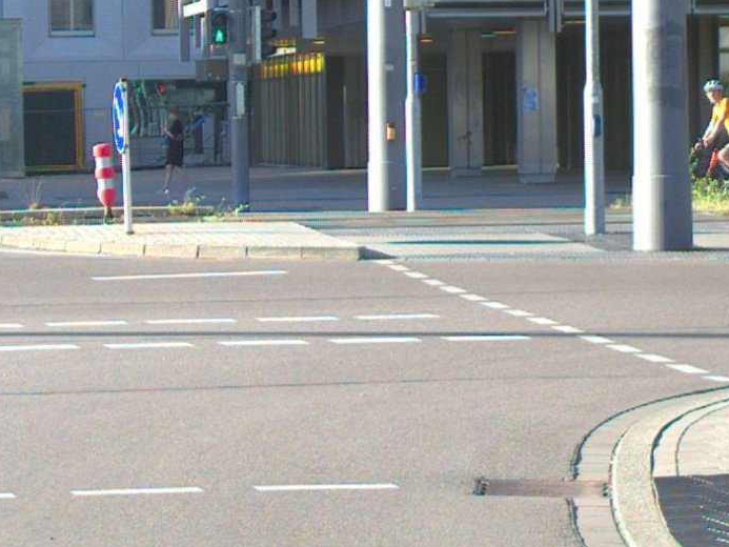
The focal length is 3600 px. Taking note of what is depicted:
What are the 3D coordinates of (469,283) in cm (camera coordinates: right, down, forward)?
(76, 7, 2614)

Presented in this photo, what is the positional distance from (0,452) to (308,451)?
1.27 metres

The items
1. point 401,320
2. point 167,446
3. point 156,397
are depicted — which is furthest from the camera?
point 401,320

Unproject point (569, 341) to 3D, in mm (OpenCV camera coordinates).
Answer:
(1207, 397, 21312)

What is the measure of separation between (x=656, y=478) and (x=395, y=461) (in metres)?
1.16

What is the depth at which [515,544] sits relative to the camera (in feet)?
39.4

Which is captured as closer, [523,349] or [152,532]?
[152,532]

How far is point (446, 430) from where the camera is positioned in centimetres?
1590

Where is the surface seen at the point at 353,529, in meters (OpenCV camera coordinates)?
(-0.04, 0.88, 12.50)

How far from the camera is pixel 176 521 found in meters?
12.7

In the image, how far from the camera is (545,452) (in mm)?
14932

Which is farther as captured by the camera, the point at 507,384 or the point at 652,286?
the point at 652,286

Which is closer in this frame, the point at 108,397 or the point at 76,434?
the point at 76,434

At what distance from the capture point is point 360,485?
45.0 ft

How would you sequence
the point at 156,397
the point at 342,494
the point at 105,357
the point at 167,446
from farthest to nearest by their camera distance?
the point at 105,357 → the point at 156,397 → the point at 167,446 → the point at 342,494

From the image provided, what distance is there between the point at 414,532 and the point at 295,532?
0.41m

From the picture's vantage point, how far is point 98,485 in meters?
13.7

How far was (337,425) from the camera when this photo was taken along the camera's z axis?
16194 millimetres

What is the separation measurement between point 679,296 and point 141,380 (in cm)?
692

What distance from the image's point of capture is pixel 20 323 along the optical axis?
22.7 meters

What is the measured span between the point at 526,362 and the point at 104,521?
24.0 feet

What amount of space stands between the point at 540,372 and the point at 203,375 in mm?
1800

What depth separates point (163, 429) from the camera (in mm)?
15846
